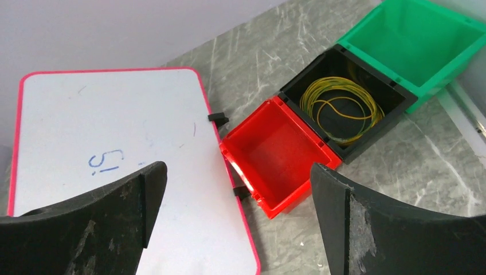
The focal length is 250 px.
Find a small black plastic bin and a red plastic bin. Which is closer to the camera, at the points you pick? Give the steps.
Small black plastic bin: at (336, 63), depth: about 39.8 cm
Red plastic bin: at (272, 147), depth: about 44.1 cm
Comparison: 39.8 < 44.1
Closer: small black plastic bin
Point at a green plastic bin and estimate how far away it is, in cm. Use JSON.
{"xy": [415, 39], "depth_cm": 39.9}
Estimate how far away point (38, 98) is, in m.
0.390
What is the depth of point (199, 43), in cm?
61.8
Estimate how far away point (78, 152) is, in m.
0.370
